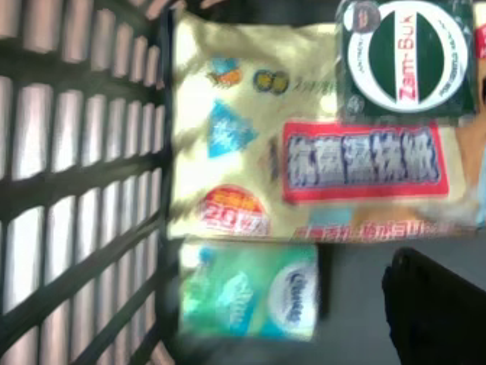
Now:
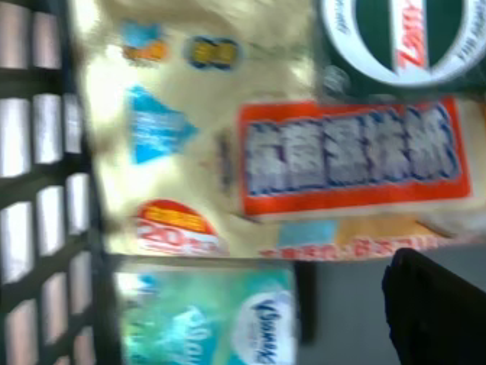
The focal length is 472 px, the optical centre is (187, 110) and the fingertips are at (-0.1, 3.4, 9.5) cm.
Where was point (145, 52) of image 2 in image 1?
[226, 77]
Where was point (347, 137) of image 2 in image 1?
[361, 149]
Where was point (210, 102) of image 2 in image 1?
[266, 116]
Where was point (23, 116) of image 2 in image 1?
[130, 116]
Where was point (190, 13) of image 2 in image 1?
[255, 54]
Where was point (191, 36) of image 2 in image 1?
[257, 69]
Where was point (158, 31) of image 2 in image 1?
[235, 63]
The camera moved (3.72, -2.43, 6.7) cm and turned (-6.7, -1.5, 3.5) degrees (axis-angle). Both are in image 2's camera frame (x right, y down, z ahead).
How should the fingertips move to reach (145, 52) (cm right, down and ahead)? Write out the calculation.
Match in image 1: (226, 77)
Lens distortion: small
With the camera's turn undone = (226, 77) rotated by (6.7, 1.5, -3.5) degrees = (235, 18)
Disparity in x = 235 − 145 = 90 px
Pixels from centre = 235 − 187 = 48 px
Depth = (focal length × move right − pixels from centre × move ahead) ÷ disparity = (472 × 3.72 − 48 × 6.7) ÷ 90 = (1755.84 − 321.6) ÷ 90 = 1434.24 ÷ 90 = 15.9 cm
Right of the camera = (x − centre x) × depth ÷ focal length = (145 − 187) × 15.9 ÷ 472 = -1.4 cm
Down from the camera = (y − centre y) × depth ÷ focal length = (52 − 110) × 15.9 ÷ 472 = -2.0 cm
From the fingertips = (right, down, depth) − fingertips = (-1.4, -2.0, 15.9) − (-0.1, 3.4, 9.5) = (-1.3, -5.4, 6.4) cm
Between the fingers? no
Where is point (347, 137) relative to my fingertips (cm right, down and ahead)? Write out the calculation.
Match in image 1: (361, 149)
Lens distortion: small
With the camera's turn undone = (361, 149) rotated by (6.7, 1.5, -3.5) degrees = (375, 83)
Disparity in y = 83 − 137 = -54 px
Pixels from centre = 83 − 110 = -27 px
Depth = (focal length × move down − pixels from centre × move ahead) ÷ disparity = (472 × (-2.43) − (-27) × 6.7) ÷ (-54) = (-1146.96 − (-180.9)) ÷ (-54) = -966.06 ÷ (-54) = 17.9 cm
Right of the camera = (x − centre x) × depth ÷ focal length = (347 − 187) × 17.9 ÷ 472 = 6.1 cm
Down from the camera = (y − centre y) × depth ÷ focal length = (137 − 110) × 17.9 ÷ 472 = 1.0 cm
From the fingertips = (right, down, depth) − fingertips = (6.1, 1.0, 17.9) − (-0.1, 3.4, 9.5) = (6.2, -2.4, 8.4) cm
Between the fingers? no
